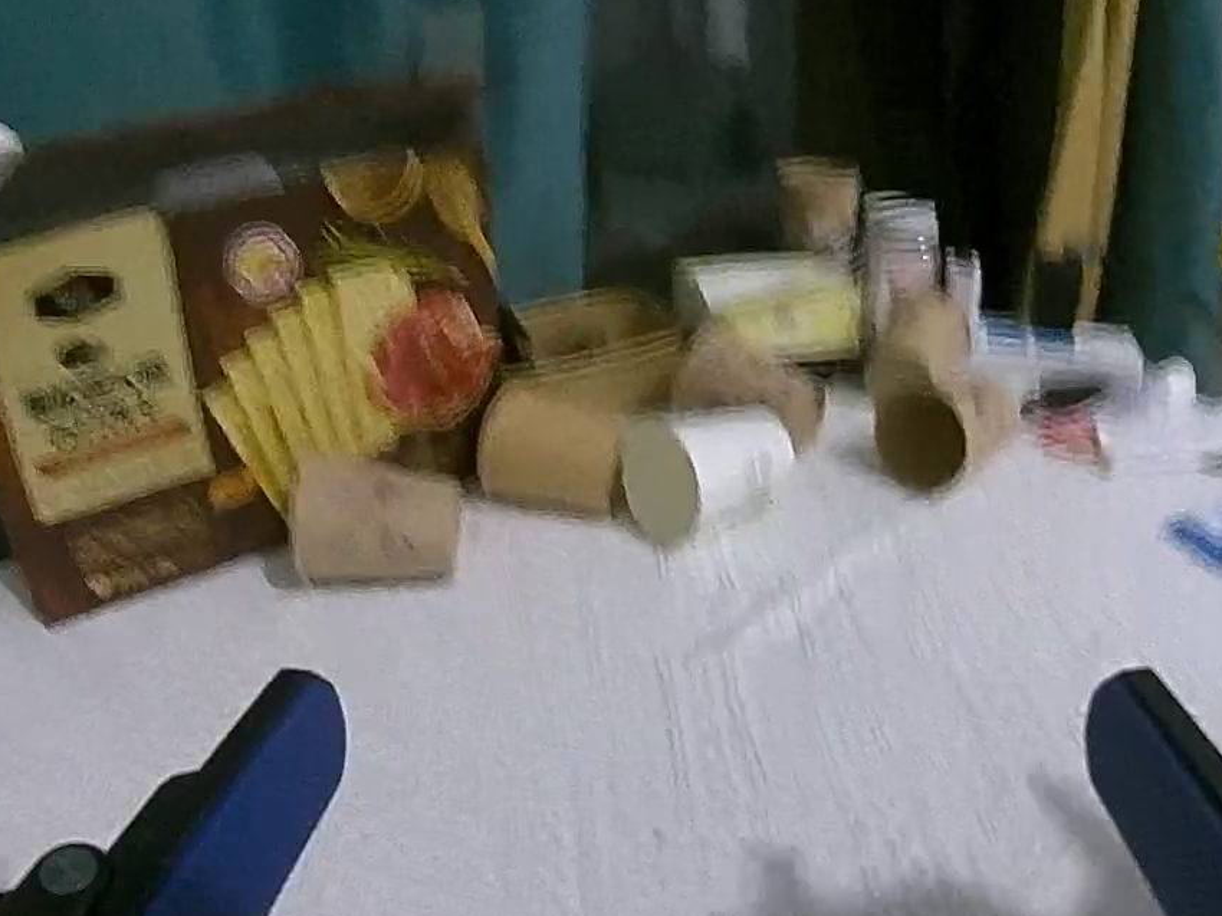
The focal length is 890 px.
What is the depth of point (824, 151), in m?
1.35
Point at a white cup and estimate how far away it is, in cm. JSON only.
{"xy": [693, 473], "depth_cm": 47.2}
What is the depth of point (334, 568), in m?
0.44
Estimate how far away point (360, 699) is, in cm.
37.8
